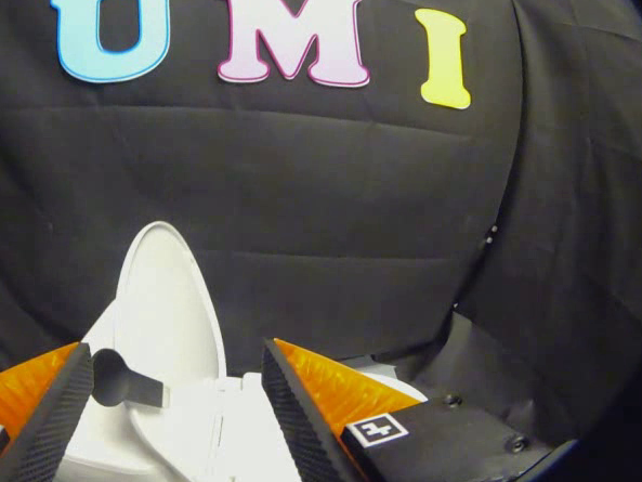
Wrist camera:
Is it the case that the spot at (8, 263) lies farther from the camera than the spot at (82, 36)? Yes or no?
yes
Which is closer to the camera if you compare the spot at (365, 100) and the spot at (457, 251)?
the spot at (365, 100)
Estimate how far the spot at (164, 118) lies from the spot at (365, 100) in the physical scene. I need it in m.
0.50 metres
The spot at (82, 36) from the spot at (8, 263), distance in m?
0.87 metres
